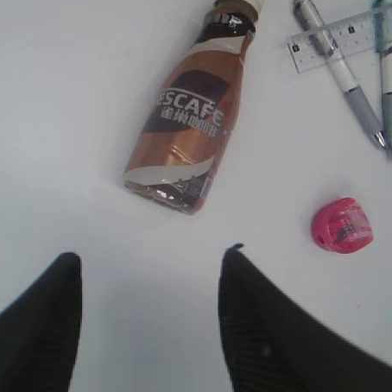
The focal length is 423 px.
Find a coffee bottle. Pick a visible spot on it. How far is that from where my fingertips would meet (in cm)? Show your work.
Where the fingertips would meet: at (151, 282), depth ≈ 12.0 cm
Coffee bottle: at (194, 133), depth ≈ 26.4 cm
Forward = object depth − fingertip depth = 26.4 − 12.0 = 14.4 cm
Right of the fingertips ≈ 2.9 cm
Down from the fingertips ≈ -5.5 cm
Distance = √(forward² + right² + down²) = √(14.4² + 2.9² + (-5.5)²) = 15.7 cm
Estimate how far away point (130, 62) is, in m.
0.319
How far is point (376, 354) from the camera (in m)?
0.336
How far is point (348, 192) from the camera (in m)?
0.339
